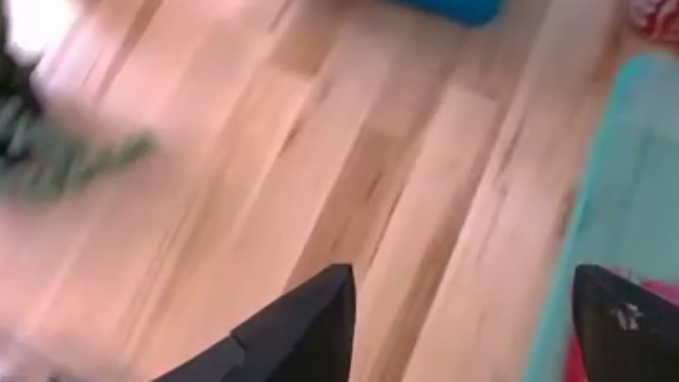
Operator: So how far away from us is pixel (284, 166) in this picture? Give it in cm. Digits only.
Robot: 38.1
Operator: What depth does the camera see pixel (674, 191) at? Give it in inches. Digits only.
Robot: 13.0
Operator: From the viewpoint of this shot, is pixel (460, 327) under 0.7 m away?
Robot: yes
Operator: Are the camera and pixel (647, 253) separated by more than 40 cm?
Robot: no
